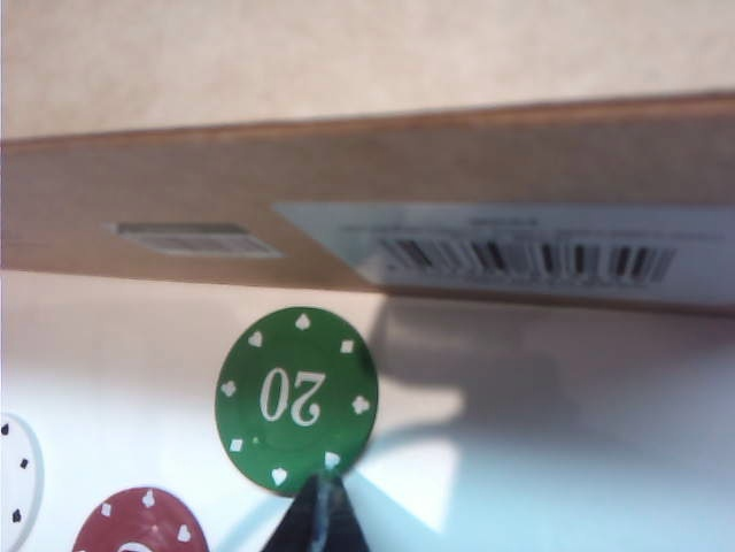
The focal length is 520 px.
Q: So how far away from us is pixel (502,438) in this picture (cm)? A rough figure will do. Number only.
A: 10
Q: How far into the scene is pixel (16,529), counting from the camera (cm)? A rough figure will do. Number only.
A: 13
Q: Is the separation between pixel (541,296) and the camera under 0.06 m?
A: no
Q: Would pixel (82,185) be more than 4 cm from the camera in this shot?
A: yes
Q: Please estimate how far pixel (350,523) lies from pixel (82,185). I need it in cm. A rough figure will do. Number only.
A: 6
